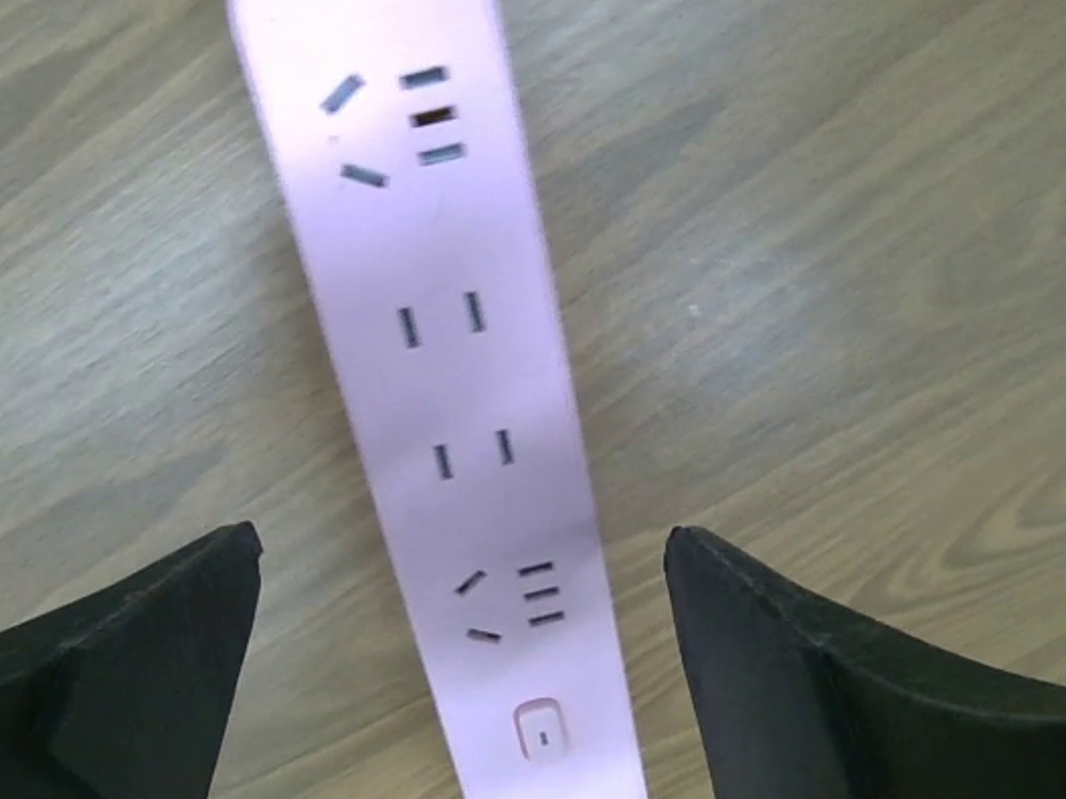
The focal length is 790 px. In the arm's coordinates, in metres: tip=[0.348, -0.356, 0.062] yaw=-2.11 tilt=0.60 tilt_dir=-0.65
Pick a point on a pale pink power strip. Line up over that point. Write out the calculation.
Pale pink power strip: pixel (377, 67)
Spot straight below the gripper: (459, 515)
Offset right in the picture: about -0.012 m
Offset up in the picture: about 0.083 m
Picture right, in the arm's axes = (cos(yaw), sin(yaw)) = (cos(-2.11), sin(-2.11)) = (-0.513, -0.858)
Picture up, in the arm's axes = (-sin(yaw), cos(yaw)) = (0.858, -0.513)
Move = offset right * picture right + offset up * picture up = -0.012 * (-0.513, -0.858) + 0.083 * (0.858, -0.513) = (0.077, -0.032) m
Target = tip + move = (0.348, -0.356) + (0.077, -0.032) = (0.425, -0.388) m
Length of the move = sqrt(0.077^2 + (-0.032)^2) = 0.083 m
Lined up already (within 0.02 m)? 0.083 >= 0.02, so no
